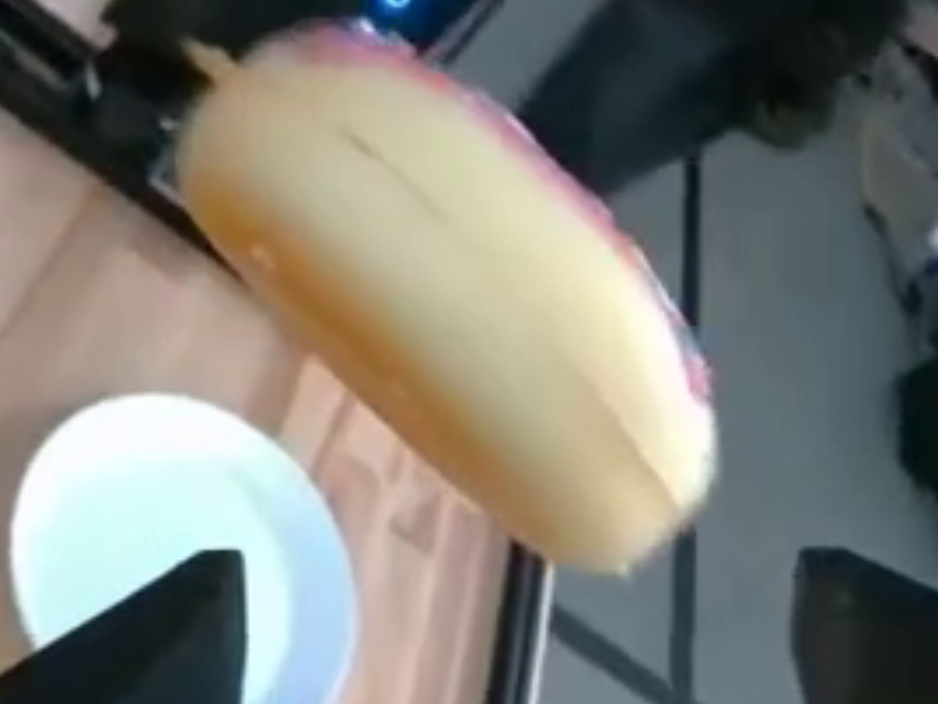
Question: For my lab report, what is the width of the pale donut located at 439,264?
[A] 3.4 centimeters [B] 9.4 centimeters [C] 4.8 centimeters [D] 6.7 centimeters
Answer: [A] 3.4 centimeters

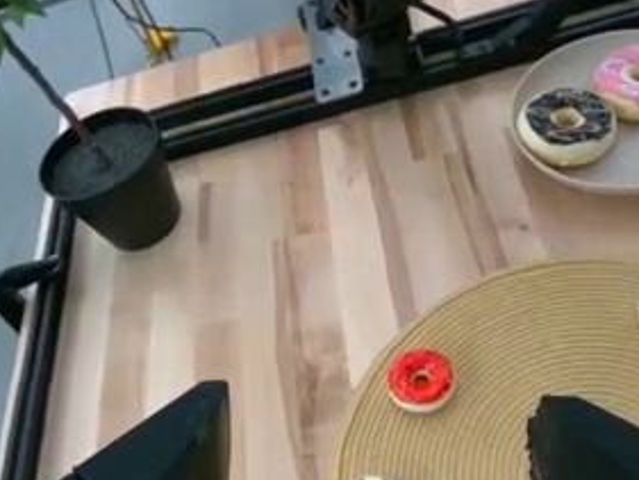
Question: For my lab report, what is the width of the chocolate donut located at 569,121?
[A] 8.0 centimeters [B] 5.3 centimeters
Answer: [A] 8.0 centimeters

